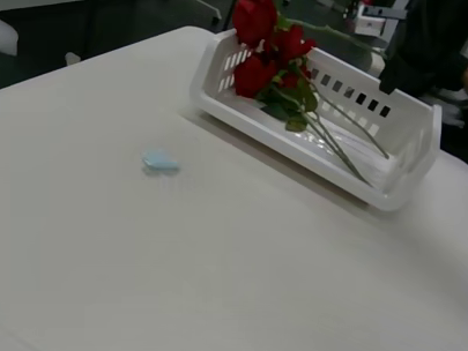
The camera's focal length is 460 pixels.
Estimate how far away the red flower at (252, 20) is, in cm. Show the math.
Physical size ~ 7.0 cm
Edges: (236, 29), (275, 9)
Apparent size = sqrt((275 - 236)**2 + (29 - 9)**2) = 44 px
Depth = focal length * physical size / apparent size = 460 * 7.0 / 44 = 73.2 cm
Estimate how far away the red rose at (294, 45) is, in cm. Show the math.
Physical size ~ 4.9 cm
Edges: (288, 30), (300, 57)
Apparent size = sqrt((300 - 288)**2 + (57 - 30)**2) = 30 px
Depth = focal length * physical size / apparent size = 460 * 4.9 / 30 = 75.1 cm
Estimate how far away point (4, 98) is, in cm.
57.9
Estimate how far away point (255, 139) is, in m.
0.683
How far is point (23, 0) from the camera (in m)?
2.474
